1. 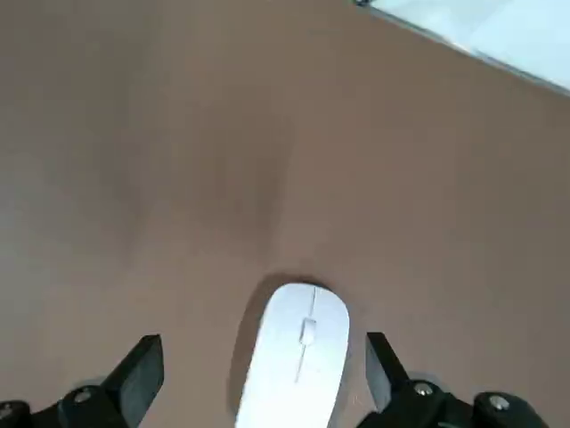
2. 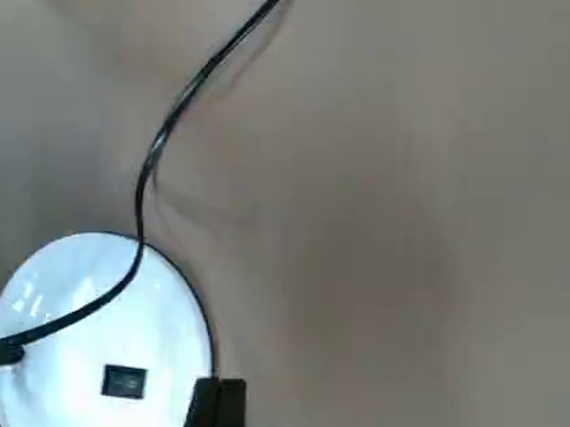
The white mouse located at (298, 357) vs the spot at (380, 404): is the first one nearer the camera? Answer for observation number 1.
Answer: no
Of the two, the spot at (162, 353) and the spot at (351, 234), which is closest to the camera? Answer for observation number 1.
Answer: spot at (162, 353)
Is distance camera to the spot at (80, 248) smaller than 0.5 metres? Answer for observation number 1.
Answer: yes
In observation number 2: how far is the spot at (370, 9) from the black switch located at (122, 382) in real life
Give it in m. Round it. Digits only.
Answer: 0.23
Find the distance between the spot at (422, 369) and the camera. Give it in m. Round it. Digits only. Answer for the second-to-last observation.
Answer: 0.24
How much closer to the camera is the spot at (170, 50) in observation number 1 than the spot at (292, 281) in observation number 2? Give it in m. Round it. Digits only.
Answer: 0.03
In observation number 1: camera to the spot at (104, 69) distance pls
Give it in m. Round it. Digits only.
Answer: 0.22
